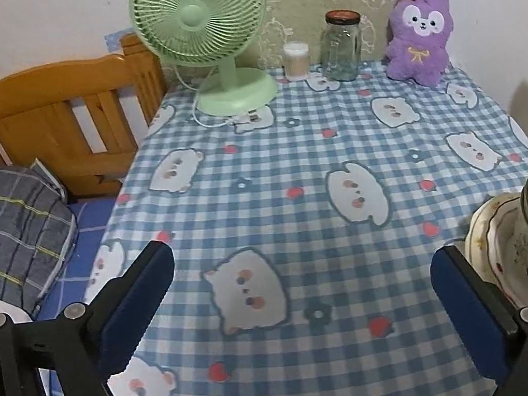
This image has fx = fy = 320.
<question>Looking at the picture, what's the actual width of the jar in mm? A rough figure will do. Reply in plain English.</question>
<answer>Side to side, the width of the jar is about 81 mm.</answer>
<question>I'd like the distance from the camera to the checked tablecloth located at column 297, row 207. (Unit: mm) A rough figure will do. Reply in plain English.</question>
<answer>The checked tablecloth is at a depth of 406 mm.</answer>
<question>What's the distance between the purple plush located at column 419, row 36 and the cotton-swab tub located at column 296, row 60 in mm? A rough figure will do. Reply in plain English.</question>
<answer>From the purple plush to the cotton-swab tub it is 262 mm.</answer>
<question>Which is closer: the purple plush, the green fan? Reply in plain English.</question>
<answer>Of the purple plush and the green fan, the shallower in depth is the green fan.</answer>
